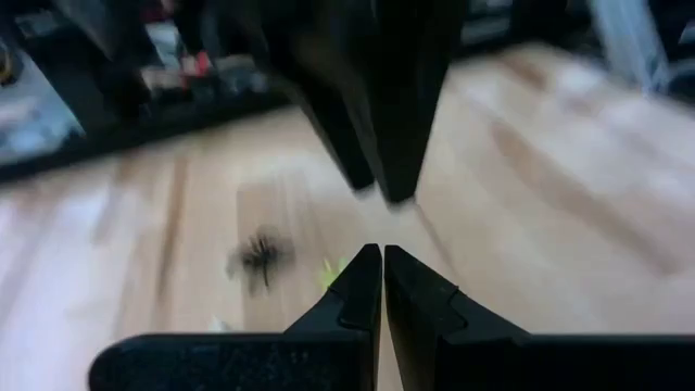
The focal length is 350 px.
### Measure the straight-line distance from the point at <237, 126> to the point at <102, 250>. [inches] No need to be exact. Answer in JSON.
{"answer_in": 5}

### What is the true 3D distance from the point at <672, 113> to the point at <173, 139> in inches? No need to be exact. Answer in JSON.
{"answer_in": 13}

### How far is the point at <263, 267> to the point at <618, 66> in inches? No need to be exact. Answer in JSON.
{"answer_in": 11}

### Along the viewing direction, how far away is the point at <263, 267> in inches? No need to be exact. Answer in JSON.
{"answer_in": 7}

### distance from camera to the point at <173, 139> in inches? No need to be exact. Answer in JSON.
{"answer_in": 11}

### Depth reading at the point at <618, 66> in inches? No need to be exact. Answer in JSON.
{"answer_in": 10}

